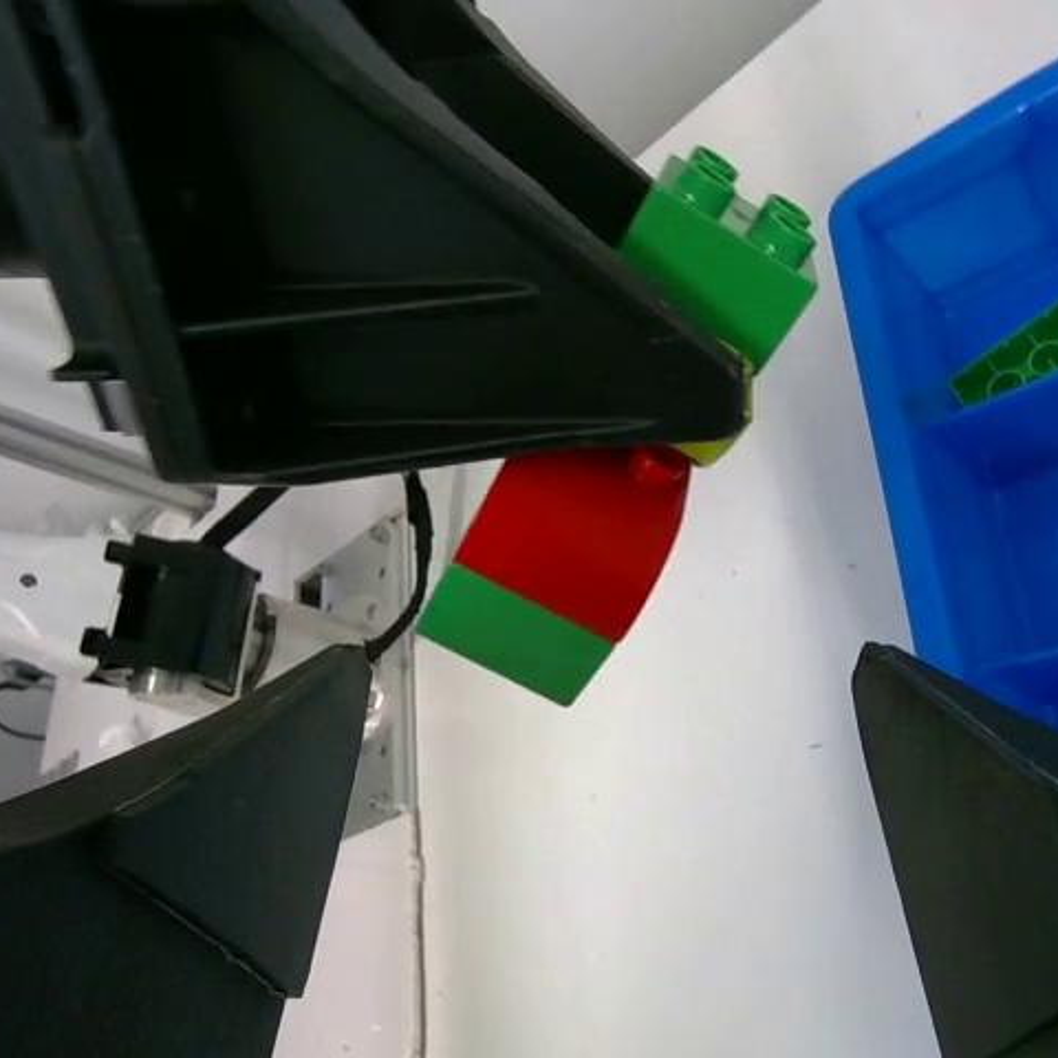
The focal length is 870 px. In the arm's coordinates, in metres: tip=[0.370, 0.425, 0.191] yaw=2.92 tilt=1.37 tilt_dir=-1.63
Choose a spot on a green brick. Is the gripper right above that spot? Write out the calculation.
Green brick: at (505, 633)
Spot straight below the gripper: (610, 665)
Error right in the picture ≈ -0.011 m
Error up in the picture ≈ 0.005 m
Picture right, in the arm's axes = (cos(yaw), sin(yaw)) = (cos(2.92), sin(2.92)) = (-0.976, 0.220)
Picture up, in the arm's axes = (-sin(yaw), cos(yaw)) = (-0.220, -0.976)
Move = error right · picture right + error up · picture up = -0.011 · (-0.976, 0.220) + 0.005 · (-0.220, -0.976) = (0.010, -0.007) m
Target = tip + move = (0.370, 0.425) + (0.010, -0.007) = (0.380, 0.418) m
Length of the move = √(0.010² + (-0.007)²) = 0.012 m
Lined up (within 0.02 m)? 0.012 < 0.02, so yes
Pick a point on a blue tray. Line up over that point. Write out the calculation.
Blue tray: at (1043, 197)
Spot straight below the gripper: (610, 665)
Error right in the picture ≈ 0.072 m
Error up in the picture ≈ 0.191 m
Picture right, in the arm's axes = (cos(yaw), sin(yaw)) = (cos(2.92), sin(2.92)) = (-0.976, 0.220)
Picture up, in the arm's axes = (-sin(yaw), cos(yaw)) = (-0.220, -0.976)
Move = error right · picture right + error up · picture up = 0.072 · (-0.976, 0.220) + 0.191 · (-0.220, -0.976) = (-0.112, -0.171) m
Target = tip + move = (0.370, 0.425) + (-0.112, -0.171) = (0.258, 0.254) m
Length of the move = √((-0.112)² + (-0.171)²) = 0.204 m
Lined up to begin with (within 0.02 m)? 0.204 ≥ 0.02, so no
